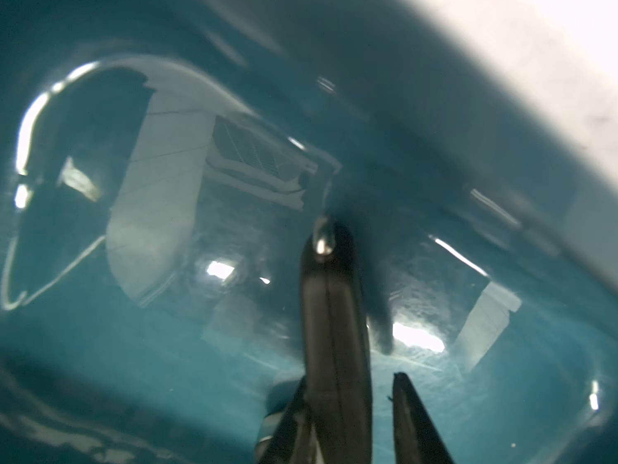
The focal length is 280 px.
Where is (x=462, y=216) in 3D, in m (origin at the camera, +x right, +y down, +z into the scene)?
(0.048, -0.005, 0.080)

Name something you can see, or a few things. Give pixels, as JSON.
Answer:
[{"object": "car key", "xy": [335, 343]}]

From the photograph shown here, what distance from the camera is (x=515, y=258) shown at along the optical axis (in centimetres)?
8.2

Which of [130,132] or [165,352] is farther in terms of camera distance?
[165,352]

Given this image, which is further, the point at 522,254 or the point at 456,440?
the point at 456,440

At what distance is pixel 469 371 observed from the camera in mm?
99

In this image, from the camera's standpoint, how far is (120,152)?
8.3 cm

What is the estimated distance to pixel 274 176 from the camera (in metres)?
0.080

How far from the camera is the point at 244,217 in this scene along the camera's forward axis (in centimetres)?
8.6

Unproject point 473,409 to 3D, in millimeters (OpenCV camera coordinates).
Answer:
(67, 68, 106)

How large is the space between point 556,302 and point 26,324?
17.8 cm

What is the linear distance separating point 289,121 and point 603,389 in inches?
5.84

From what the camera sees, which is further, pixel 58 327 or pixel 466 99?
pixel 58 327

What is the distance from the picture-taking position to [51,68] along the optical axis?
7.6cm

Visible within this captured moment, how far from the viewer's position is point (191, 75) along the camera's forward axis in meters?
0.075

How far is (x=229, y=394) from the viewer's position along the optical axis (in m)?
0.112

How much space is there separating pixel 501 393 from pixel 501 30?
4.67 inches

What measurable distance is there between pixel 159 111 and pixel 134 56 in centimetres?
1.2
